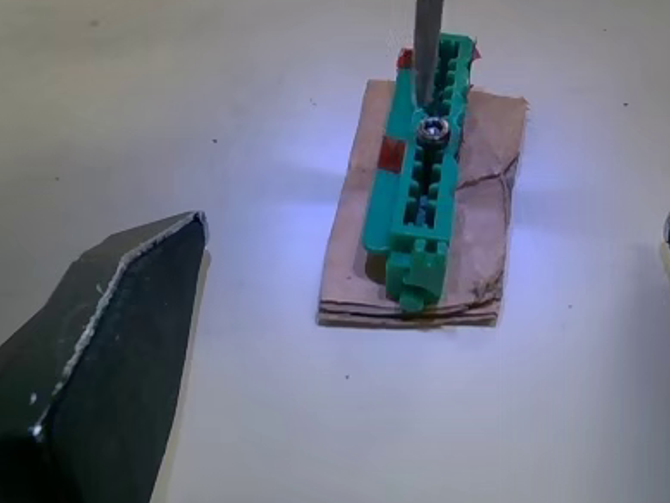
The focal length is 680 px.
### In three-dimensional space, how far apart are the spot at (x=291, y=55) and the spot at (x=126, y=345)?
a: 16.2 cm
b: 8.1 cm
b

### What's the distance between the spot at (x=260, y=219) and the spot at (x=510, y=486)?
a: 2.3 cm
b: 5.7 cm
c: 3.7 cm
b

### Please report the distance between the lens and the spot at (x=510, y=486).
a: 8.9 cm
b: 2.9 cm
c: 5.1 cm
a

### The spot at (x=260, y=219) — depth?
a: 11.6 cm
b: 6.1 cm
a

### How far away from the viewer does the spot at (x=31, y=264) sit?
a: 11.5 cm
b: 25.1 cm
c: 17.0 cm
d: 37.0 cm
a

